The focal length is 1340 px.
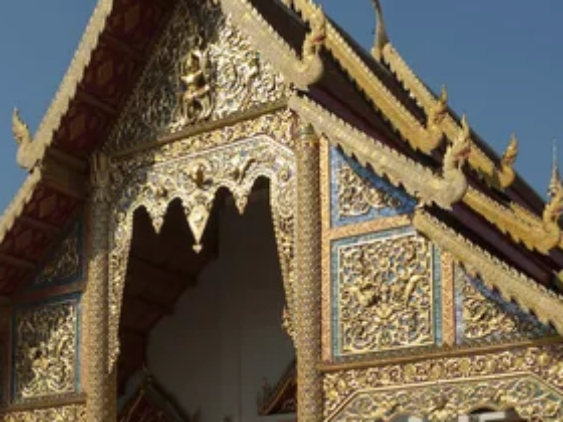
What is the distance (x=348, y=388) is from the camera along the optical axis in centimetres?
1234

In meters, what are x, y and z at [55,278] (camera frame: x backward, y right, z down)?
(-15.06, -2.53, 0.76)

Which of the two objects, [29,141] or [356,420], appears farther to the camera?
[29,141]

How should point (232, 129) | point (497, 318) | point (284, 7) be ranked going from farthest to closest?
point (284, 7), point (232, 129), point (497, 318)

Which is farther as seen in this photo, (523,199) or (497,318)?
(523,199)

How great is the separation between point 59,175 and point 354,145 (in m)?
3.83

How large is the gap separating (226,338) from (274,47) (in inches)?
190

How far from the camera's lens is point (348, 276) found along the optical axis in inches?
496

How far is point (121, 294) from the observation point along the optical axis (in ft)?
47.2

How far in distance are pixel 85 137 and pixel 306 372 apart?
4.07 metres

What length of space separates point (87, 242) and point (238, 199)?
212 centimetres

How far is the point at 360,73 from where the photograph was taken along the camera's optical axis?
588 inches

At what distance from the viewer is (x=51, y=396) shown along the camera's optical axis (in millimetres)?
14688

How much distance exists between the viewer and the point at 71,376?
14620 millimetres

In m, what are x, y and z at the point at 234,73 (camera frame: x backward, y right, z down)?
(-13.92, -0.49, -1.42)

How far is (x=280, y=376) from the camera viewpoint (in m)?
16.1

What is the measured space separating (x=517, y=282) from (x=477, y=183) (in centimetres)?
372

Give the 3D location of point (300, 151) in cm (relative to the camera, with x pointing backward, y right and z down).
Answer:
(-1312, 19, -58)

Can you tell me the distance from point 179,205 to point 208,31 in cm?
226

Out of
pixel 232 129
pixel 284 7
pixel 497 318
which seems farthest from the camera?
pixel 284 7

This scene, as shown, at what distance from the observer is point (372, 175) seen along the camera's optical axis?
1260cm

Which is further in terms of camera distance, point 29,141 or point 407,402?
point 29,141

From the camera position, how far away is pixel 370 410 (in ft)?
40.0
